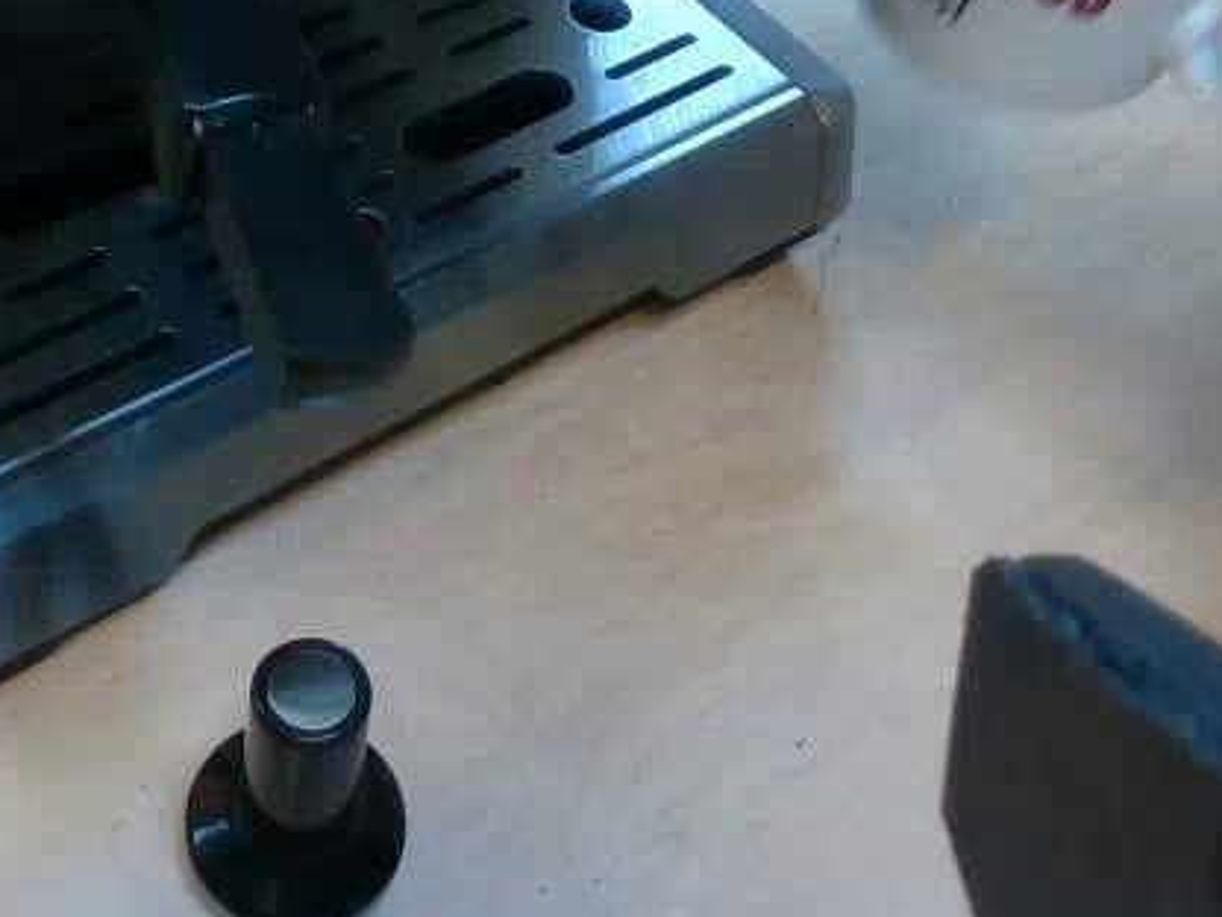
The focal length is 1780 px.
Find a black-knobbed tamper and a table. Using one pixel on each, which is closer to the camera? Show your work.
Black-knobbed tamper: at (295, 792), depth: about 36.6 cm
Table: at (729, 504), depth: about 47.8 cm
Comparison: 36.6 < 47.8
Closer: black-knobbed tamper
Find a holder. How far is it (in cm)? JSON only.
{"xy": [245, 166], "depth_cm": 27.1}
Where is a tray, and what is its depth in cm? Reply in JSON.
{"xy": [42, 345], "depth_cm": 42.0}
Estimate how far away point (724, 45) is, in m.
0.514
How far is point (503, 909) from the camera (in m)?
0.399
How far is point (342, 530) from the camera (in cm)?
46.0
